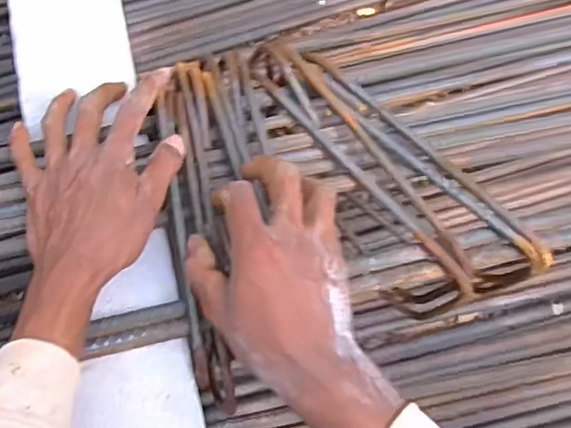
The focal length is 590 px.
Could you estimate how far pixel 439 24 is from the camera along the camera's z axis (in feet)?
2.771

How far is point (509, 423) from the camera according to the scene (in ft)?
2.261

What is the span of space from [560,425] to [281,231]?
48.6 cm

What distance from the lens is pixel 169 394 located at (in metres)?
0.406

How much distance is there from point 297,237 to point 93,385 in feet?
0.576

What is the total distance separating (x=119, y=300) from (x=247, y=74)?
20.1 centimetres

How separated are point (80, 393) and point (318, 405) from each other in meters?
0.164

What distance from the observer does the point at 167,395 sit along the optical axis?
406 millimetres

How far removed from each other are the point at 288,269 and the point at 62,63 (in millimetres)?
296

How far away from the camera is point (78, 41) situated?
52.6cm

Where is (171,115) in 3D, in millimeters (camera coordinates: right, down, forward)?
(-89, -76, 445)

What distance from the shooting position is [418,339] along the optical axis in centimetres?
69.3

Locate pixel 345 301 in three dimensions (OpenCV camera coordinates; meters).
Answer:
(0.033, 0.055, 0.389)

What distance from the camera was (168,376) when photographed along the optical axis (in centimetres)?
41.0

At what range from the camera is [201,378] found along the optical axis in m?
0.410

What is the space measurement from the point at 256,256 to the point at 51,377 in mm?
143

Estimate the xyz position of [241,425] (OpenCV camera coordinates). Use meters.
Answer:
(-0.048, 0.210, 0.594)

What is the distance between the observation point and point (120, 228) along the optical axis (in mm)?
380
